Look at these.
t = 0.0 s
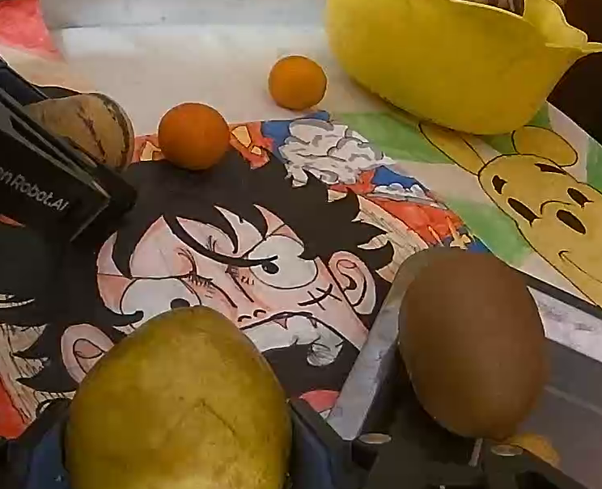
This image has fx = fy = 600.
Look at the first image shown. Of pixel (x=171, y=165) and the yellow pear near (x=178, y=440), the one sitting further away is pixel (x=171, y=165).
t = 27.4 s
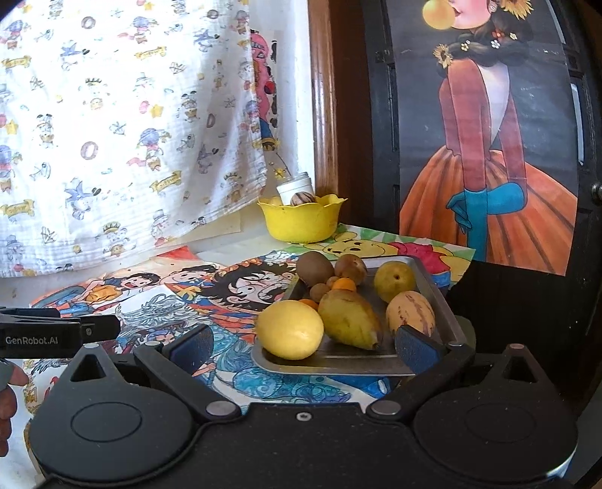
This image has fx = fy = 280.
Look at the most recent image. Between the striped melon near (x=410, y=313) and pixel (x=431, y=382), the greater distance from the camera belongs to the striped melon near (x=410, y=313).
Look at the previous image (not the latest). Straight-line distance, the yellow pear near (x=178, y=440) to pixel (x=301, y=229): 17.0 cm.
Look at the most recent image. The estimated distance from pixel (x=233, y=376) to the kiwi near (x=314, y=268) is 21.0 cm.
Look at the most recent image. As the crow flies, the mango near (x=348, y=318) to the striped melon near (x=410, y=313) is 5.7 cm.
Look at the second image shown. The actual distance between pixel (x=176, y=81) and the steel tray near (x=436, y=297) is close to 59.7 cm.
